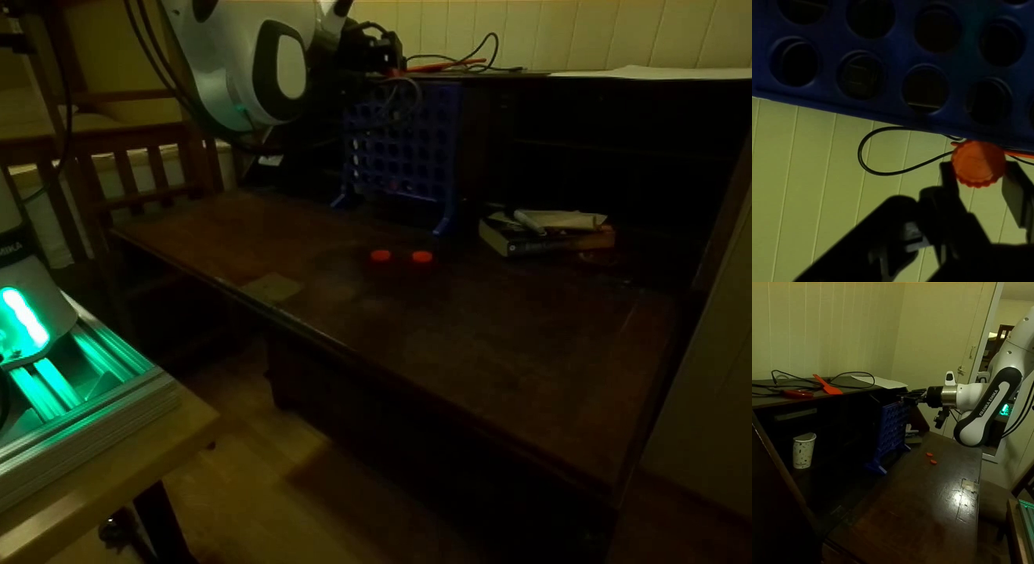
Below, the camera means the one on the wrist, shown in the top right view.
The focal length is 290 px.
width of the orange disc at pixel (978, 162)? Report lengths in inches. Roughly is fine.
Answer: around 1 inch
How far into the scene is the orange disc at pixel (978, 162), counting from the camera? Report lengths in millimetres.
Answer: around 154 millimetres
